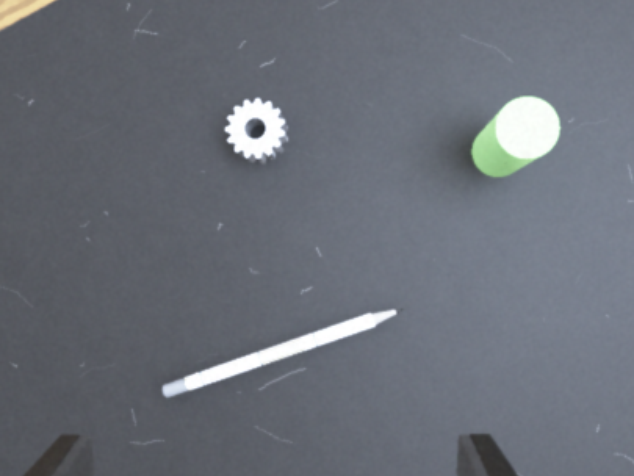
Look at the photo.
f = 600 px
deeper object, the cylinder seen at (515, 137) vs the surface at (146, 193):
surface at (146, 193)
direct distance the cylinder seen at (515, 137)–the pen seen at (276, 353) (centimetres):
16.6
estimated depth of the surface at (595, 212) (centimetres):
33.3
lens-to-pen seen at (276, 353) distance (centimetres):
33.2
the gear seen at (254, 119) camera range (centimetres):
33.4
